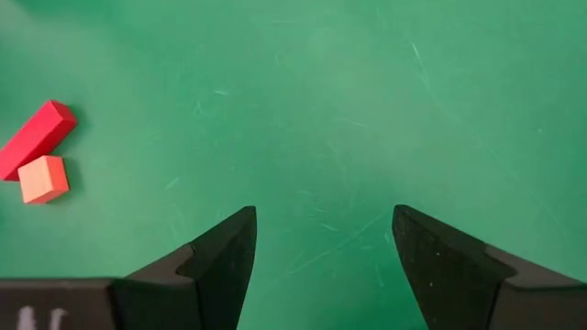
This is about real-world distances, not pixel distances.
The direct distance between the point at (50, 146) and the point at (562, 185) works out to 37.0 cm.
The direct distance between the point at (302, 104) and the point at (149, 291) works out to 17.5 cm.
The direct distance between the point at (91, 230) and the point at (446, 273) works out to 26.1 cm.
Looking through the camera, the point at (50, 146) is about 25.2 cm away.
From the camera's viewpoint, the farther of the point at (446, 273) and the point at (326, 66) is the point at (326, 66).
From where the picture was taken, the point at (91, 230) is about 23.7 cm away.
